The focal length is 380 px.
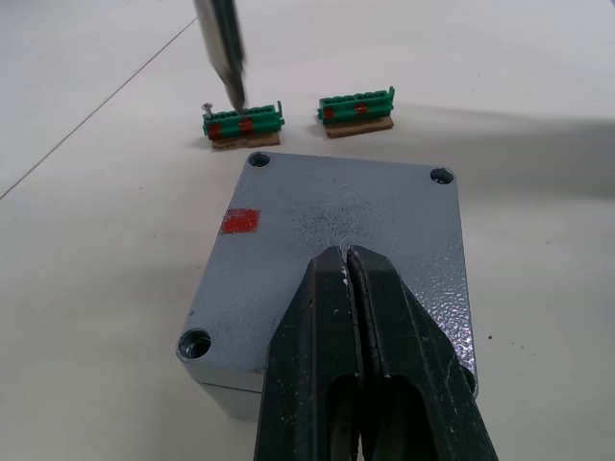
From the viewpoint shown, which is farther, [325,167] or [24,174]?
[24,174]

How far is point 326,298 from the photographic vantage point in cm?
7.4

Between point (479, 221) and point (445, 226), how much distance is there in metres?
0.06

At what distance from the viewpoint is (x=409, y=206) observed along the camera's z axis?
11.9 cm

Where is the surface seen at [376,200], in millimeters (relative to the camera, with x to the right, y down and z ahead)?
(22, -10, 121)

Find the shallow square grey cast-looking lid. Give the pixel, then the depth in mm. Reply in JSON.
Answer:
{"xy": [335, 231], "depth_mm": 112}

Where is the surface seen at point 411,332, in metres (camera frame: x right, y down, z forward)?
(0.017, 0.017, 0.063)

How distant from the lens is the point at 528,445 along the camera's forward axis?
10.7 centimetres

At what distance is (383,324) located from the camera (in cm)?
6.4

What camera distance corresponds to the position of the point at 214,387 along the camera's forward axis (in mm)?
96

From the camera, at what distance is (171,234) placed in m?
0.17

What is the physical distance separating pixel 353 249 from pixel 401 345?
0.04 metres

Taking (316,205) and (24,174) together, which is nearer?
(316,205)

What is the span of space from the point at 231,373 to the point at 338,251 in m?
0.04

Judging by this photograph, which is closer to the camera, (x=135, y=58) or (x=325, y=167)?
(x=325, y=167)

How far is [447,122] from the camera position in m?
0.23

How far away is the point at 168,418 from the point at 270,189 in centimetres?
7.8

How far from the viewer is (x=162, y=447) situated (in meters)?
0.11
